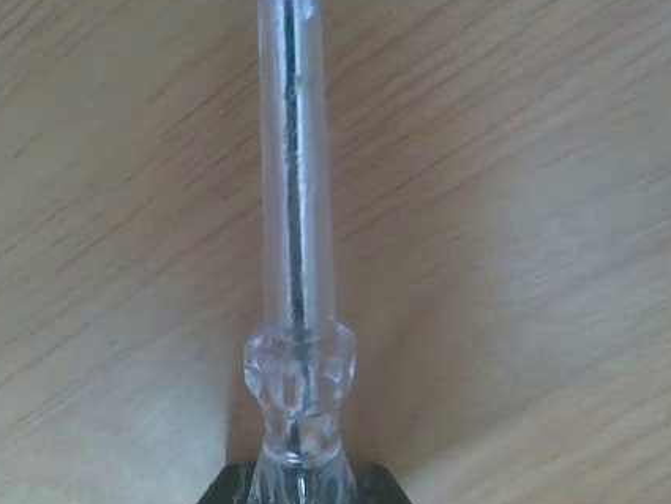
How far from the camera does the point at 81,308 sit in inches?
3.13

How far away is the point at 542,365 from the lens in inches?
3.37

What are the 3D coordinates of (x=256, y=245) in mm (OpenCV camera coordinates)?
(-10, -1, 76)

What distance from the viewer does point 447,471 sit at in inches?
3.66

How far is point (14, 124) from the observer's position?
6.9 centimetres

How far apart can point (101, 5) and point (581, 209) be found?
0.06 m

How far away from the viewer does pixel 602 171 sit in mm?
74

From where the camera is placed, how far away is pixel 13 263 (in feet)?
0.25

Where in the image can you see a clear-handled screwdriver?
[300,299]

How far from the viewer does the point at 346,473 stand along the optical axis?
3.35 inches

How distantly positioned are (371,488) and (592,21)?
2.41 inches

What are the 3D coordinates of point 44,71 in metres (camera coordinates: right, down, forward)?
(-0.032, -0.020, 0.067)

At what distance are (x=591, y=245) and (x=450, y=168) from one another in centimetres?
2.1

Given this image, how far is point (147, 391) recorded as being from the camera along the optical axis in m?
0.09
